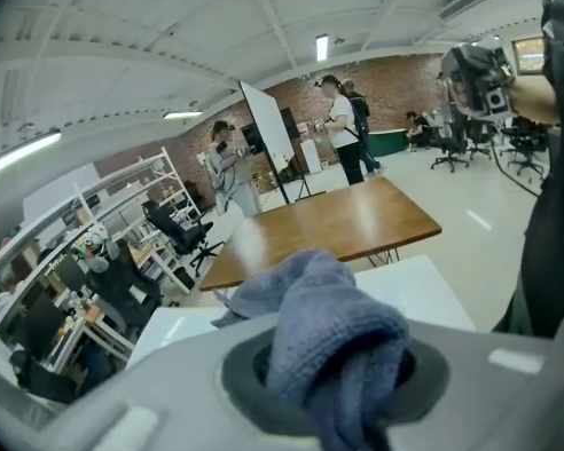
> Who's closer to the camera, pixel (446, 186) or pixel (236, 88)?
pixel (446, 186)
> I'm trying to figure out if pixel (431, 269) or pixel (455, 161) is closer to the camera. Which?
pixel (431, 269)
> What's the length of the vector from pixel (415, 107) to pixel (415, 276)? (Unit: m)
4.78 meters
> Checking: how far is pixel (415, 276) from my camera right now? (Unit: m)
0.32 meters
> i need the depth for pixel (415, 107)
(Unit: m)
2.81 meters
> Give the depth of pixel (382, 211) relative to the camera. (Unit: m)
0.61 meters
